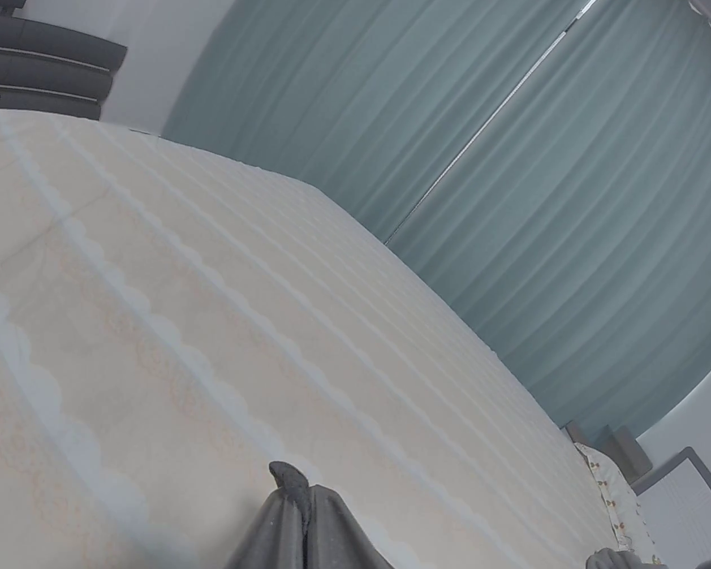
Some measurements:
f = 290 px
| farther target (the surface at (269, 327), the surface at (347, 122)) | the surface at (347, 122) |
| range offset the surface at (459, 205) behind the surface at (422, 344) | 83.1 centimetres |
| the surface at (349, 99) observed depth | 132.8 centimetres |
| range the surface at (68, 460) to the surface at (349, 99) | 158.3 centimetres |
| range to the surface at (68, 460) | 6.3 centimetres |
